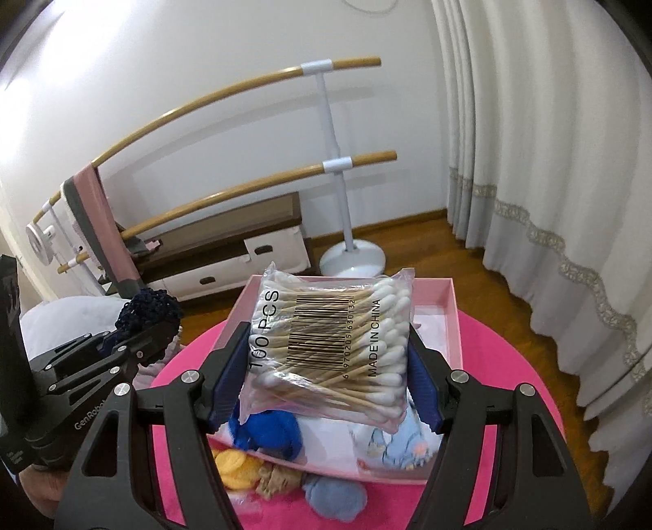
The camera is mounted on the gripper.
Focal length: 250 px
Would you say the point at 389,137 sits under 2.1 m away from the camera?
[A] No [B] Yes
B

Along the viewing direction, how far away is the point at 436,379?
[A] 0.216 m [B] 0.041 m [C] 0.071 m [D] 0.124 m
C

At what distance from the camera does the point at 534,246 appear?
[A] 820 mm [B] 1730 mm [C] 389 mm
A

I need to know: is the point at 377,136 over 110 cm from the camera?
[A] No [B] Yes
B

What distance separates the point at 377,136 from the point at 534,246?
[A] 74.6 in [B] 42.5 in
B

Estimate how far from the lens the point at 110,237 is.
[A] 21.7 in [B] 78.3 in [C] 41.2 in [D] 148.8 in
C

